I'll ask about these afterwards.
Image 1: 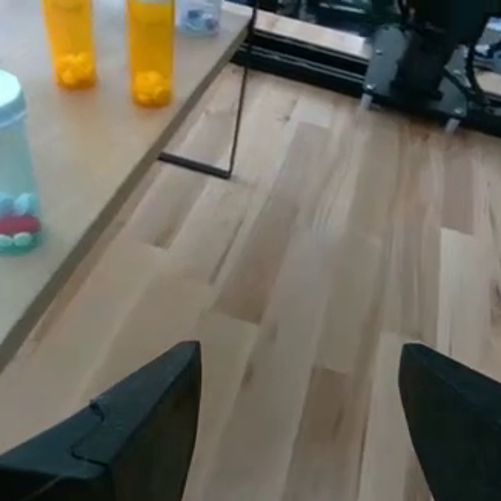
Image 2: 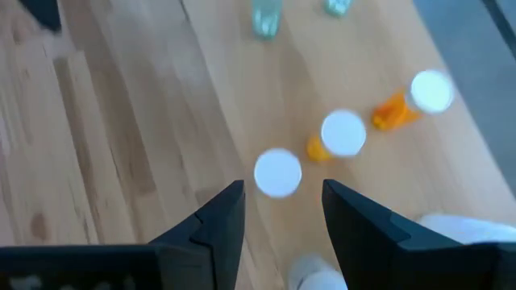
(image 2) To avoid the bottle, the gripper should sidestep left.
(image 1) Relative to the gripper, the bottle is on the left.
